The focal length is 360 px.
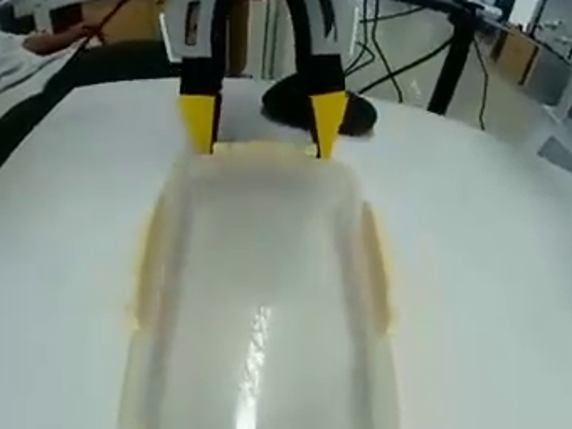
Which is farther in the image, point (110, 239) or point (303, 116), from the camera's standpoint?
point (303, 116)

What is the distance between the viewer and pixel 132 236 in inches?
8.12

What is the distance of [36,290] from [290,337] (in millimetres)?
154

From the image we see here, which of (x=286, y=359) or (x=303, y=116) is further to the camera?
(x=303, y=116)

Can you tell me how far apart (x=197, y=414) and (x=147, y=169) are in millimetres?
190

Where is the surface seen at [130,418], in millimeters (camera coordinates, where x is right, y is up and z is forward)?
(-68, -86, 124)

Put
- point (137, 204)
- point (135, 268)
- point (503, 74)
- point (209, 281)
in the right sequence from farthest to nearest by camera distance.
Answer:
1. point (503, 74)
2. point (137, 204)
3. point (135, 268)
4. point (209, 281)

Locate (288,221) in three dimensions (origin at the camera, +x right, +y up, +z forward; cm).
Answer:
(0.1, -0.4, 19.9)

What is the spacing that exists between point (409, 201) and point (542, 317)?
0.132 m

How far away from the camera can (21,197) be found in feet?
0.752

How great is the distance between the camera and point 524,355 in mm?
176

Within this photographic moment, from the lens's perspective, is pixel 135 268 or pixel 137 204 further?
pixel 137 204

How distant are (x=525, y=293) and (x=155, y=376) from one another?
246 millimetres

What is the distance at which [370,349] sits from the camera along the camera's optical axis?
0.160 meters

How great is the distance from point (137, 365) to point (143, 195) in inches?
4.97

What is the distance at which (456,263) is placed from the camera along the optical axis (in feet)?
0.723

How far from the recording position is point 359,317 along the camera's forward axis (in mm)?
168

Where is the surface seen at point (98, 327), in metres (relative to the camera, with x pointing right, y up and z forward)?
(-0.099, -0.055, 0.161)

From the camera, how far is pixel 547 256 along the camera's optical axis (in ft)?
0.806

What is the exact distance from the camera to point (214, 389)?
130mm

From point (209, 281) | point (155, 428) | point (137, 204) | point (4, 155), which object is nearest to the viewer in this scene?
point (155, 428)

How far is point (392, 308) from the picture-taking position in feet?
0.616

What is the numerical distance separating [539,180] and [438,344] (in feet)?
0.941
